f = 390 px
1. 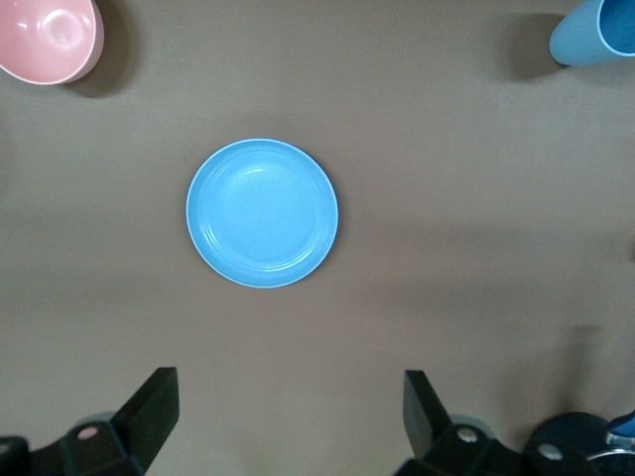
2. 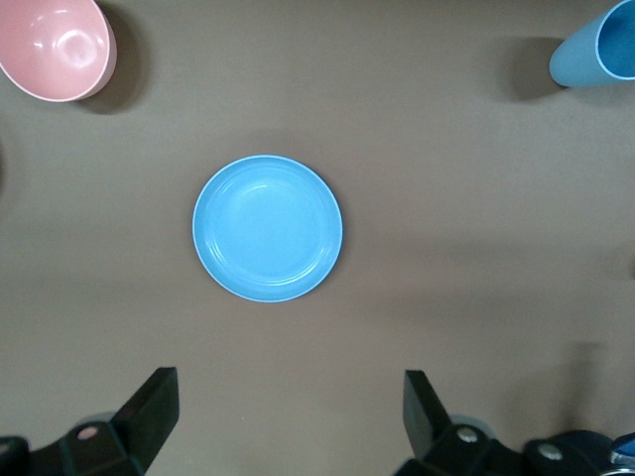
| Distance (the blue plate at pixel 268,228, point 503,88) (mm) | 357 |
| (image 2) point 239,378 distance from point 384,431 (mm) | 240 |
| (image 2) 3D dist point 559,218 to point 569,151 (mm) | 91 |
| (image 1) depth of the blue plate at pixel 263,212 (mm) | 519 |
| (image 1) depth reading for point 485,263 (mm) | 538 |
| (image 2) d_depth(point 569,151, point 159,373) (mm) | 363 |
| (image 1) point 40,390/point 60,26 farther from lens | point 40,390 |
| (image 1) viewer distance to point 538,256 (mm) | 535 |
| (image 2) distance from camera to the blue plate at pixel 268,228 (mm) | 526 |
